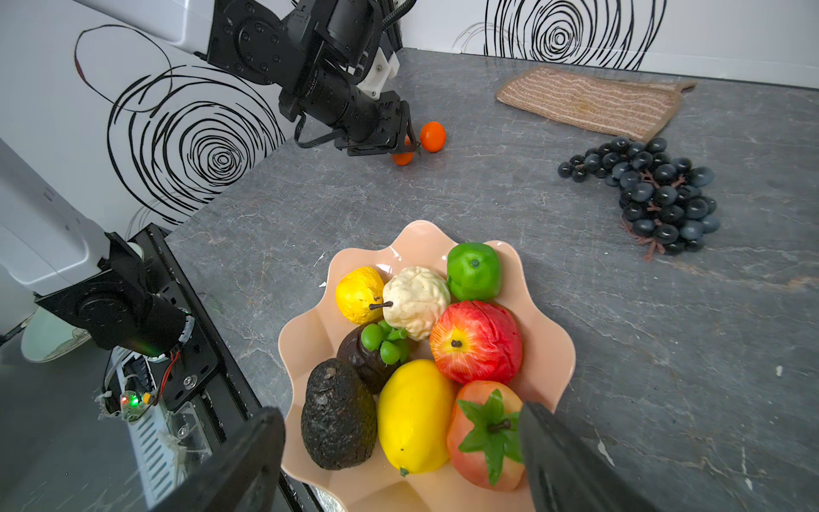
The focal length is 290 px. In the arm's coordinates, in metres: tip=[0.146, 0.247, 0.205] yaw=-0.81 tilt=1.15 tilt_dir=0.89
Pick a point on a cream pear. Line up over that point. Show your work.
Cream pear: at (416, 299)
Going straight down, the gripper lands at: (447, 453)
Error right in the image ≈ -0.014 m
Error up in the image ≈ 0.103 m
Image right, in the arm's axes = (cos(yaw), sin(yaw)) = (cos(-0.81), sin(-0.81)) = (0.689, -0.724)
Image up, in the arm's axes = (-sin(yaw), cos(yaw)) = (0.724, 0.689)
Move = error right × image right + error up × image up = -0.014 × (0.689, -0.724) + 0.103 × (0.724, 0.689) = (0.065, 0.081) m
New position = tip + move = (0.146, 0.247) + (0.065, 0.081) = (0.211, 0.328) m
Distance to move = √(0.065² + 0.081²) = 0.104 m
Already lined up (within 0.02 m)? 0.104 ≥ 0.02, so no
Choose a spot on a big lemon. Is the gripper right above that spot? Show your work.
Big lemon: at (414, 417)
Going straight down, the gripper lands at: (447, 453)
Error right in the image ≈ -0.022 m
Error up in the image ≈ 0.022 m
Image right, in the arm's axes = (cos(yaw), sin(yaw)) = (cos(-0.81), sin(-0.81)) = (0.689, -0.724)
Image up, in the arm's axes = (-sin(yaw), cos(yaw)) = (0.724, 0.689)
Move = error right × image right + error up × image up = -0.022 × (0.689, -0.724) + 0.022 × (0.724, 0.689) = (0.001, 0.031) m
New position = tip + move = (0.146, 0.247) + (0.001, 0.031) = (0.147, 0.278) m
Distance to move = √(0.001² + 0.031²) = 0.031 m
Lined up (within 0.02 m)? 0.031 ≥ 0.02, so no
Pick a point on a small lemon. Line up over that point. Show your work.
Small lemon: at (358, 294)
Going straight down, the gripper lands at: (447, 453)
Error right in the image ≈ -0.072 m
Error up in the image ≈ 0.123 m
Image right, in the arm's axes = (cos(yaw), sin(yaw)) = (cos(-0.81), sin(-0.81)) = (0.689, -0.724)
Image up, in the arm's axes = (-sin(yaw), cos(yaw)) = (0.724, 0.689)
Move = error right × image right + error up × image up = -0.072 × (0.689, -0.724) + 0.123 × (0.724, 0.689) = (0.039, 0.137) m
New position = tip + move = (0.146, 0.247) + (0.039, 0.137) = (0.185, 0.384) m
Distance to move = √(0.039² + 0.137²) = 0.142 m
Already lined up (within 0.02 m)? 0.142 ≥ 0.02, so no
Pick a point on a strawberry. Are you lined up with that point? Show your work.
Strawberry: at (483, 439)
Going straight down, the gripper lands at: (447, 453)
Error right in the image ≈ 0.024 m
Error up in the image ≈ 0.005 m
Image right, in the arm's axes = (cos(yaw), sin(yaw)) = (cos(-0.81), sin(-0.81)) = (0.689, -0.724)
Image up, in the arm's axes = (-sin(yaw), cos(yaw)) = (0.724, 0.689)
Move = error right × image right + error up × image up = 0.024 × (0.689, -0.724) + 0.005 × (0.724, 0.689) = (0.020, -0.014) m
New position = tip + move = (0.146, 0.247) + (0.020, -0.014) = (0.166, 0.233) m
Distance to move = √(0.020² + (-0.014)²) = 0.024 m
Lined up (within 0.02 m)? 0.024 ≥ 0.02, so no
